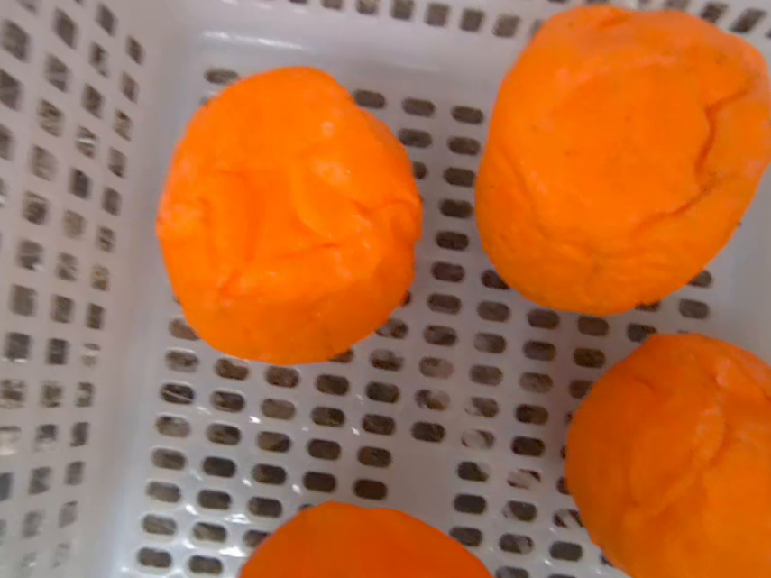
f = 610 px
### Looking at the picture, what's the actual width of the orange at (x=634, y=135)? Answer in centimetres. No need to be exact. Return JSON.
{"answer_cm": 6}

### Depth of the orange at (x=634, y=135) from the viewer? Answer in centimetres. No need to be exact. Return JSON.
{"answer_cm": 13}

